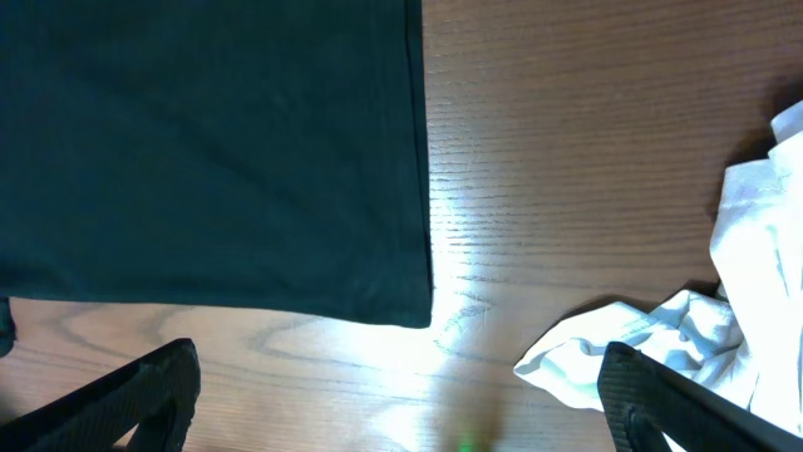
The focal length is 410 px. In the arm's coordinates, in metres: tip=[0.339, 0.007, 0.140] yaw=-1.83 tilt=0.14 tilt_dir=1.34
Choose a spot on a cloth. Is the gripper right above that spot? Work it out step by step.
Cloth: pixel (723, 340)
Where the gripper would land: (438, 173)
Offset right in the image ≈ 0.167 m
Offset up in the image ≈ -0.082 m
Image right, in the arm's axes = (cos(yaw), sin(yaw)) = (cos(-1.83), sin(-1.83)) = (-0.256, -0.967)
Image up, in the arm's axes = (-sin(yaw), cos(yaw)) = (0.967, -0.256)
Move = offset right × image right + offset up × image up = 0.167 × (-0.256, -0.967) + (-0.082) × (0.967, -0.256) = (-0.122, -0.140) m
Goal = tip + move = (0.339, 0.007) + (-0.122, -0.140) = (0.217, -0.133) m
Length of the move = √((-0.122)² + (-0.140)²) = 0.186 m
Lined up (within 0.02 m)? 0.186 ≥ 0.02, so no
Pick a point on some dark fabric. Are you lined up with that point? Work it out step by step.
Dark fabric: pixel (213, 124)
Where the gripper would land: (438, 173)
Offset right in the image ≈ -0.135 m
Offset up in the image ≈ 0.023 m
Image right, in the arm's axes = (cos(yaw), sin(yaw)) = (cos(-1.83), sin(-1.83)) = (-0.256, -0.967)
Image up, in the arm's axes = (-sin(yaw), cos(yaw)) = (0.967, -0.256)
Move = offset right × image right + offset up × image up = -0.135 × (-0.256, -0.967) + 0.023 × (0.967, -0.256) = (0.057, 0.125) m
Goal = tip + move = (0.339, 0.007) + (0.057, 0.125) = (0.396, 0.132) m
Length of the move = √(0.057² + 0.125²) = 0.137 m
Lined up (within 0.02 m)? 0.137 ≥ 0.02, so no
